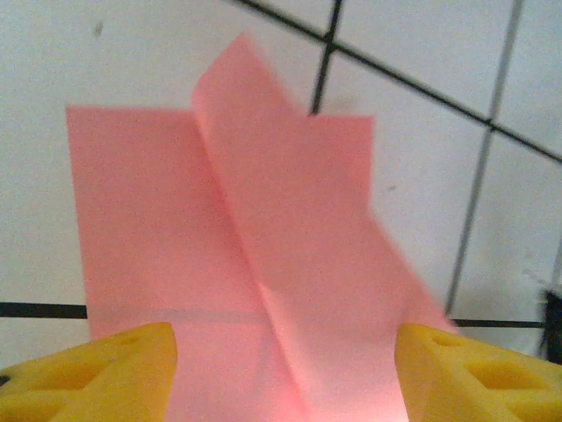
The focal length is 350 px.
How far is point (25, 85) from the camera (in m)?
0.08
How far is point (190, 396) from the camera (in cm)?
11.5
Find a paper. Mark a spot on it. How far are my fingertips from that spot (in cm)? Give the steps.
Where the fingertips would meet: pixel (284, 339), depth ≈ 9.4 cm
Paper: pixel (226, 228), depth ≈ 11.3 cm
Ahead = object depth - fingertip depth = 11.3 - 9.4 = 1.9 cm
Right of the fingertips ≈ -1.8 cm
Down from the fingertips ≈ -2.9 cm
Straight-line distance = √(ahead² + right² + down²) = √(1.9² + (-1.8)² + (-2.9)²) = 3.9 cm
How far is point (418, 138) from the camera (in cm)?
14.8
